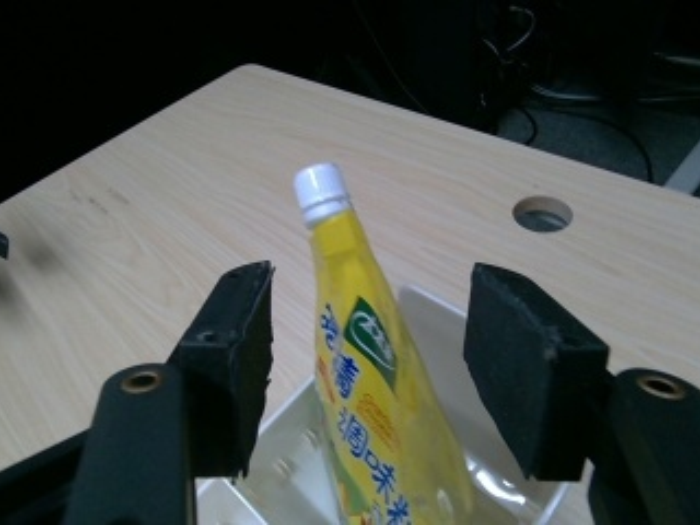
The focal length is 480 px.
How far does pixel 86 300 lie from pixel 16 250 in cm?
15.5

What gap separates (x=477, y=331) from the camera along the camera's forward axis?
98 millimetres

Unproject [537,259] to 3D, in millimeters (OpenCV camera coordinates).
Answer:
(152, -3, 397)

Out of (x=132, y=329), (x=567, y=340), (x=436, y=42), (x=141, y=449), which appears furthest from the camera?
(x=436, y=42)

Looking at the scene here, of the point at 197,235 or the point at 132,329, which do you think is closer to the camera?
the point at 132,329

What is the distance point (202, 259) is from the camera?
45.6 cm

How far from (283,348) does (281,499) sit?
115mm

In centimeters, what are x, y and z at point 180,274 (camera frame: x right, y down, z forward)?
(-16.3, 1.1, 44.7)

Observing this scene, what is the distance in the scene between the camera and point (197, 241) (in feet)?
1.56

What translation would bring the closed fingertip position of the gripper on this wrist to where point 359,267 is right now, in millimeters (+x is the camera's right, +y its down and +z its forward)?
(1, -5, 55)

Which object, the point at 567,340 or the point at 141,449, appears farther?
the point at 567,340

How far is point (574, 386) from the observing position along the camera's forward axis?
0.239ft

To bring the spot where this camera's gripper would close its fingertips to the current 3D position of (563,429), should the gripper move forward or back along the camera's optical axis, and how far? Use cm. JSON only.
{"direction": "back", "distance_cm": 3.7}

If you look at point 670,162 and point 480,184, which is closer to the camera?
point 480,184

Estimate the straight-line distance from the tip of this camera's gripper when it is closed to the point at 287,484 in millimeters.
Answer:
225

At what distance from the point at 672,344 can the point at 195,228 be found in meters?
0.42

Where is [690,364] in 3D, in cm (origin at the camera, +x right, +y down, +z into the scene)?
(22.0, 6.6, 31.9)

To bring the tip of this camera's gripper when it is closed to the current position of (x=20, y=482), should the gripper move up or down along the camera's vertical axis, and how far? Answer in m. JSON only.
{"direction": "down", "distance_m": 0.022}

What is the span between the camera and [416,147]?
528 millimetres

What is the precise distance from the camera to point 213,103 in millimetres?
684

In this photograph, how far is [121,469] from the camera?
1.97 inches

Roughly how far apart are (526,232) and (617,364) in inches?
5.28

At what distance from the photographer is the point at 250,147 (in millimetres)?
582

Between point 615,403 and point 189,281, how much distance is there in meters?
0.42

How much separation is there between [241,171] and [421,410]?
445 millimetres

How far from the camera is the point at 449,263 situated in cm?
40.8

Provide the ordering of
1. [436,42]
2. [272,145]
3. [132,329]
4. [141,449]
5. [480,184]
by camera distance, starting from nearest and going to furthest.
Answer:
[141,449] < [132,329] < [480,184] < [272,145] < [436,42]
